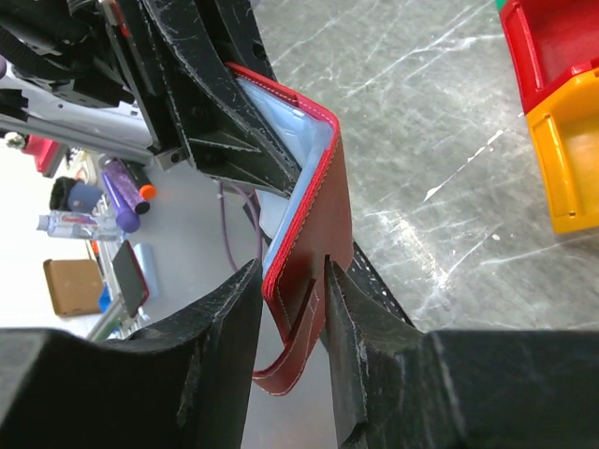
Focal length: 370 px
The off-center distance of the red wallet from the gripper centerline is 0.01m right.
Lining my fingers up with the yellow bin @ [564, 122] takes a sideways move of 0.25m right.
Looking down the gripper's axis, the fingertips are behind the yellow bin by 0.22m.
